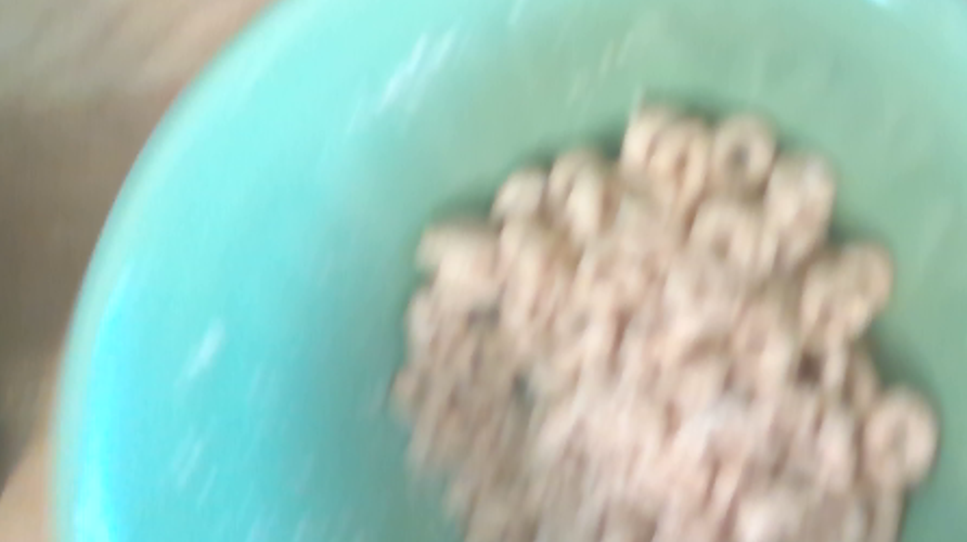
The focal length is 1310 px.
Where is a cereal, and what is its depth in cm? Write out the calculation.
Location: (673, 373)
Opposite edges: (461, 533), (889, 285)
Size in the image = √((889 − 461)² + (533 − 285)²) = 495 px
Physical size ≈ 8.9 cm
Depth = focal length × physical size / size in the image = 1310 × 8.9 / 495 = 23.6 cm
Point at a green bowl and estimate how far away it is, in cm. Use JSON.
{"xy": [282, 330], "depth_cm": 22.2}
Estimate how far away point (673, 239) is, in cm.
22.8
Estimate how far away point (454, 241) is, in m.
0.23
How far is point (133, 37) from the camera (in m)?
0.27
